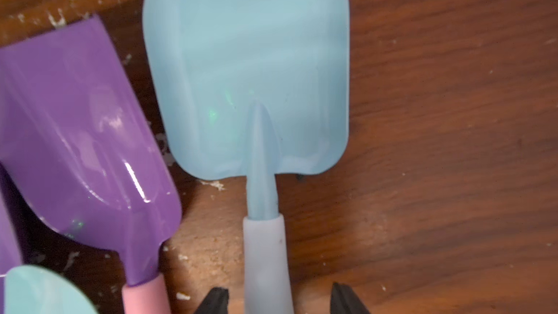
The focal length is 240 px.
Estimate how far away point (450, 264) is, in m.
0.111
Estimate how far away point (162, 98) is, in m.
0.103
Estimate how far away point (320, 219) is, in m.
0.114
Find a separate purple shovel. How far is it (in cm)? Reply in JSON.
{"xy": [46, 95], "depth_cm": 9.4}
